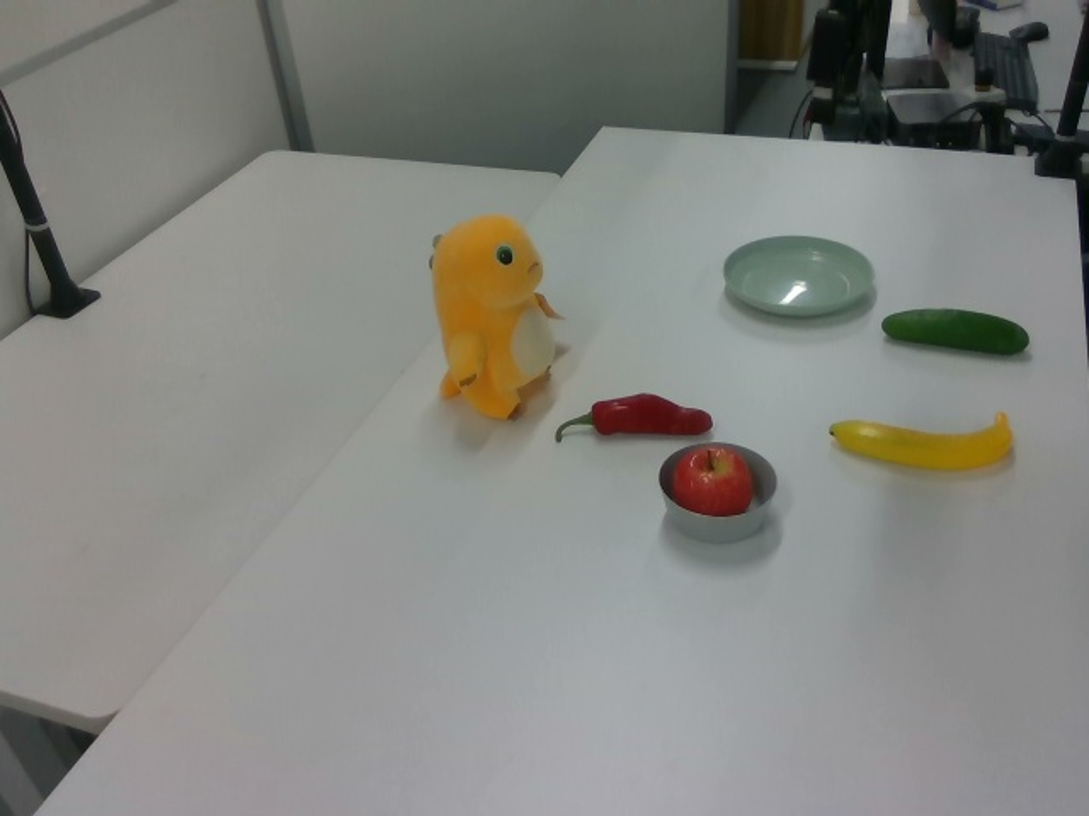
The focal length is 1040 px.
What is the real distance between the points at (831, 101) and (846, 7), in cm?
8.0
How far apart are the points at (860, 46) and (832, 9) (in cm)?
9.6
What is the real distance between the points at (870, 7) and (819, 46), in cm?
8.4
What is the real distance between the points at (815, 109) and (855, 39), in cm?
6.7
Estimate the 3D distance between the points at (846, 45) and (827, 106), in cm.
5.6
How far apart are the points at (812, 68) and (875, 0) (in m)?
0.14
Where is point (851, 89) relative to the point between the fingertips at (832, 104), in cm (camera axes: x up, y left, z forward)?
2.3, -2.6, 2.7
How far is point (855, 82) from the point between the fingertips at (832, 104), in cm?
4.5
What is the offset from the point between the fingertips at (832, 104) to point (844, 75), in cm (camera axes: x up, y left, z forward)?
3.5, -1.8, 2.3
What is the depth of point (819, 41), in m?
0.90
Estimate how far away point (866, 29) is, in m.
0.97
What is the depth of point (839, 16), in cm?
88.7
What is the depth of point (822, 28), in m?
0.90
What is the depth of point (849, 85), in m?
1.02
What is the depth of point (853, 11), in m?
0.91
